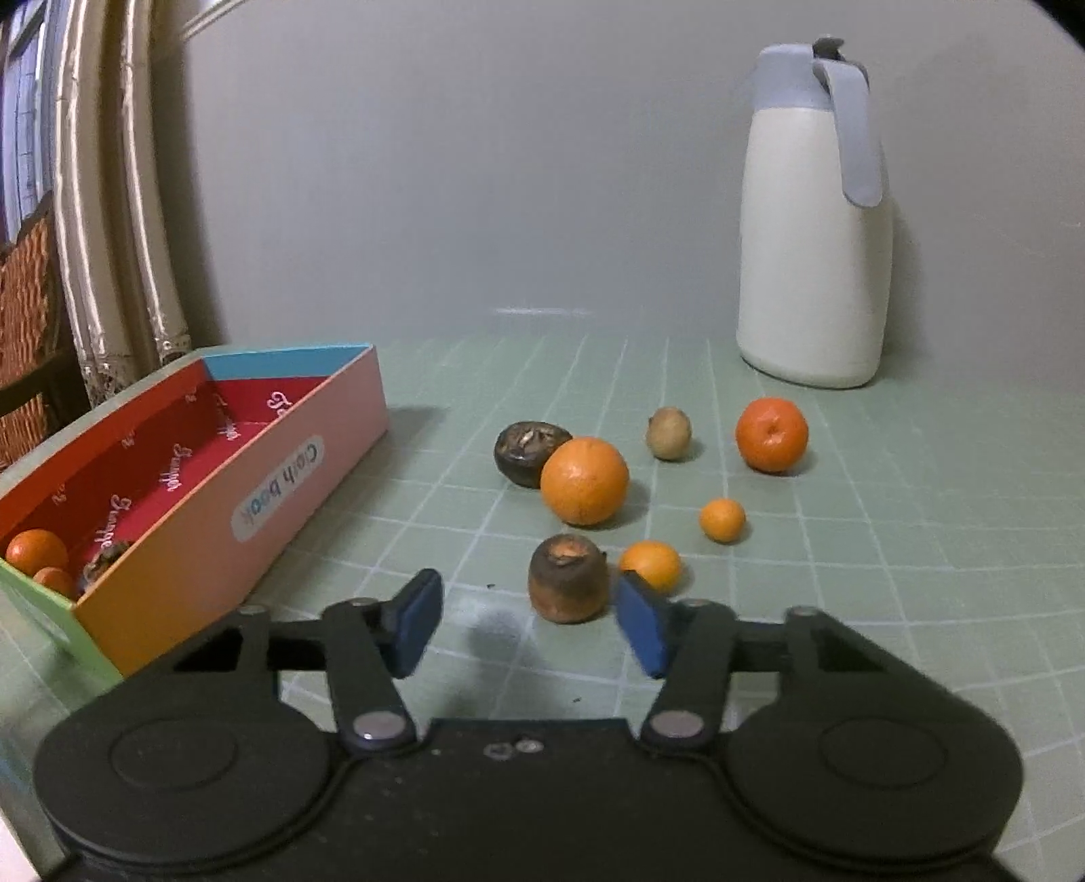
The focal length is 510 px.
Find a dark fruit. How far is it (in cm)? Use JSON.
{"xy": [529, 450], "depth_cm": 23.7}
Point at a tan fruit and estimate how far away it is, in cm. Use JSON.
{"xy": [668, 432], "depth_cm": 24.4}
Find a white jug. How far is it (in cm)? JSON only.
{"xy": [814, 237], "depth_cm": 27.2}
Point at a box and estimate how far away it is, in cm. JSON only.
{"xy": [270, 475], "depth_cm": 19.8}
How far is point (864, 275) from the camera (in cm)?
27.2
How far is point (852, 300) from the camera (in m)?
0.283
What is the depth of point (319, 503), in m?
0.238
